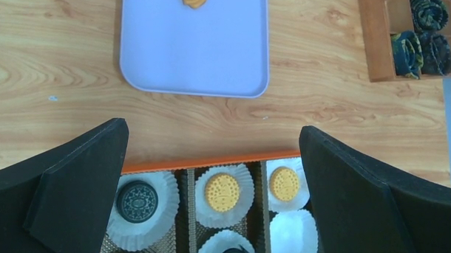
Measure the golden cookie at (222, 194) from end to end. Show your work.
Physical size ≈ 4.9 cm
Edges: (222, 173), (222, 212)
Apparent size = 212 - 173 = 39 px
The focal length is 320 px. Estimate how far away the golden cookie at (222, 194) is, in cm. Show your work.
Depth = focal length * physical size / apparent size = 320 * 4.9 / 39 = 40.2 cm
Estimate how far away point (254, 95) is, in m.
0.47
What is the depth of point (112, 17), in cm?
39.1
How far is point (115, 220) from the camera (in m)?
0.35
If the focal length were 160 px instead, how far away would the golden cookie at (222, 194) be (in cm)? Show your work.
Depth = focal length * physical size / apparent size = 160 * 4.9 / 39 = 20.1 cm
